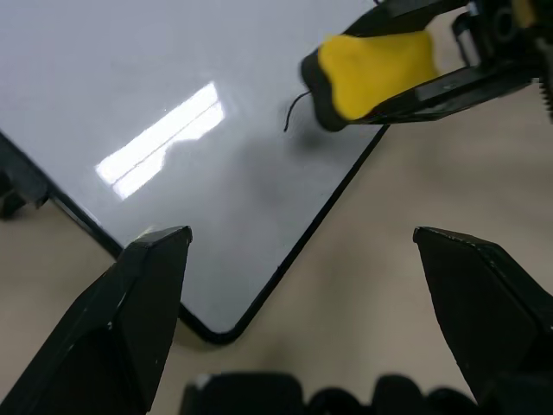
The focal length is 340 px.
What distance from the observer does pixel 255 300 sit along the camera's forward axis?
0.159 m

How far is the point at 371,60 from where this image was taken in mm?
138

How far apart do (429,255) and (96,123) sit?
0.133 m

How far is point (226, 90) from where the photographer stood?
0.177 metres

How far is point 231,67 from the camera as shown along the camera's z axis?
18.1cm

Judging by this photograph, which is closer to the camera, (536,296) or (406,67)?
(536,296)

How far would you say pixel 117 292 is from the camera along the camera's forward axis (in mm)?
63

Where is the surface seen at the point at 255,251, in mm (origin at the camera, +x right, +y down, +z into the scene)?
(-10, 20, 164)

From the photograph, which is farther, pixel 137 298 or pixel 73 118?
pixel 73 118

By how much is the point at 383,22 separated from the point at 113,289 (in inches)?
5.39

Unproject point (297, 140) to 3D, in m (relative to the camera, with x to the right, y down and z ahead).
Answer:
(0.012, -0.039, 0.195)

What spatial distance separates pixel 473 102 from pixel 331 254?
98 millimetres

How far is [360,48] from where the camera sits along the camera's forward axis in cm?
13.7

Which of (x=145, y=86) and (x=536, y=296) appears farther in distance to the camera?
(x=145, y=86)

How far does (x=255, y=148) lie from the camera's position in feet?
0.584

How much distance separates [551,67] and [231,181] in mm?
137

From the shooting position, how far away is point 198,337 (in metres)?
0.156
